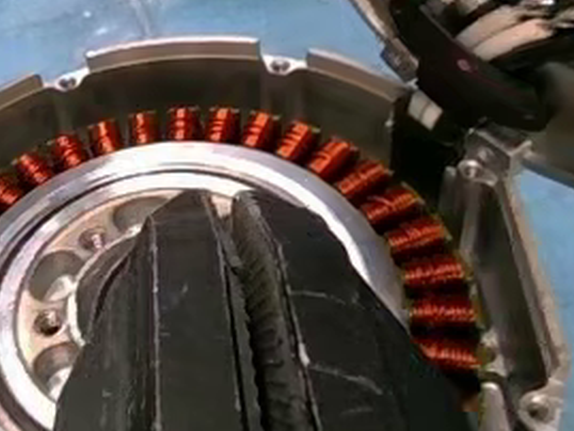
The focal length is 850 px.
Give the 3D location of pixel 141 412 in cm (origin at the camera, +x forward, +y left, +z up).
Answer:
(6.3, 1.1, -1.5)

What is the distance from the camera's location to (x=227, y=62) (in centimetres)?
13.0

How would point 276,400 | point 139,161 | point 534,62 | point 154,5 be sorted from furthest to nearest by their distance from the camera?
point 154,5 > point 139,161 > point 534,62 > point 276,400

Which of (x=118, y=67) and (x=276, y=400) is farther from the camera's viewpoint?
(x=118, y=67)

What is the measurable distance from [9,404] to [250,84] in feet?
0.198

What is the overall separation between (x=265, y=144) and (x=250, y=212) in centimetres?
3.0

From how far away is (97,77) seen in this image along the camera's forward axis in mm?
128

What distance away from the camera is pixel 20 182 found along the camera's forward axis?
0.122 m

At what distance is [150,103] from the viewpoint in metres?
0.132

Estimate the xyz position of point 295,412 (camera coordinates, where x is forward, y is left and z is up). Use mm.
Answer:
(65, 0, -14)

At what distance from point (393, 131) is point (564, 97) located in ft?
0.092

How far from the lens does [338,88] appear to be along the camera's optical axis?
4.99 inches

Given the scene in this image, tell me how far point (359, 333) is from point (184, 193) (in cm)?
4.1

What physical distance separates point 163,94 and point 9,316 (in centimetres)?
4.5

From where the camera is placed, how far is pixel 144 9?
0.622ft

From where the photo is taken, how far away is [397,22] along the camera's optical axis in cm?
11.0

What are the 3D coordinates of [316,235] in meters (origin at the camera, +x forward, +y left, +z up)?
(0.090, -0.003, -0.002)

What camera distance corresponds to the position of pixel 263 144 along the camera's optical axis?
12.5 centimetres

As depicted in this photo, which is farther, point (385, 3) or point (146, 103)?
point (146, 103)

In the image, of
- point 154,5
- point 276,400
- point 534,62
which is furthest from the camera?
point 154,5

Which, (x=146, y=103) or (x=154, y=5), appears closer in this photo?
(x=146, y=103)

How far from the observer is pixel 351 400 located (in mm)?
65
